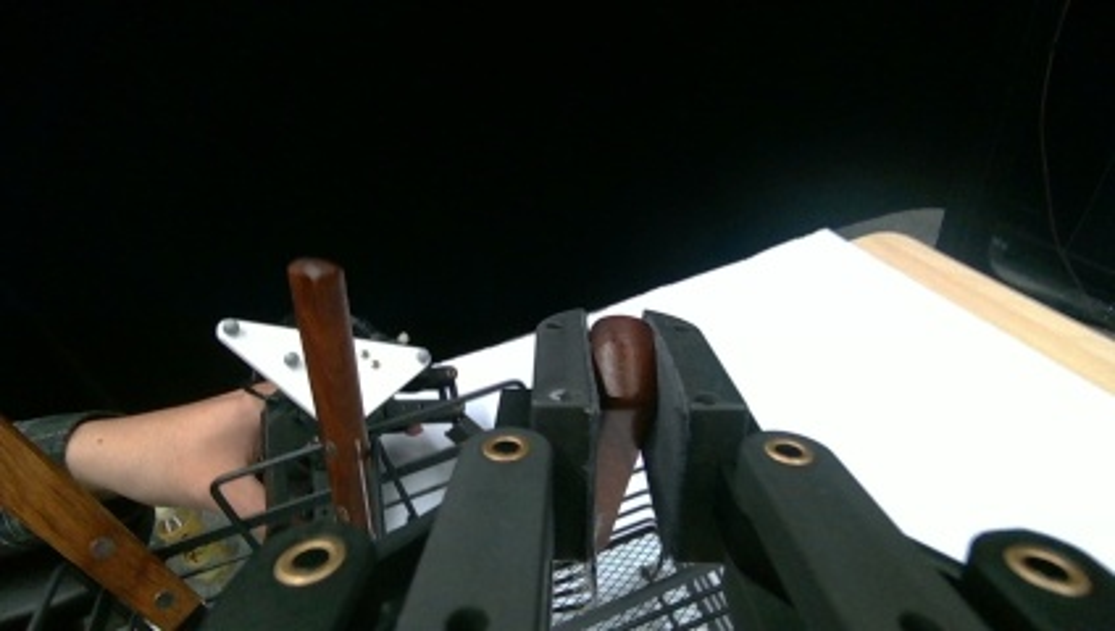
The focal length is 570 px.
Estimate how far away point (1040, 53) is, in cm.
112.5
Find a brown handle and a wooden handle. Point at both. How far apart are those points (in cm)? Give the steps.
Brown handle: pixel (314, 277), depth ≈ 15.8 cm
Wooden handle: pixel (43, 498), depth ≈ 16.8 cm
Gap in the image plane ≈ 10.6 cm
Depth gap = 16.8 − 15.8 = 1.0 cm
Total distance = √(gap in the image plane² + depth gap²) = √(10.6² + 1.0²) = 10.6 cm
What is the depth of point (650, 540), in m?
0.30
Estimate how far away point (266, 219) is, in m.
0.81
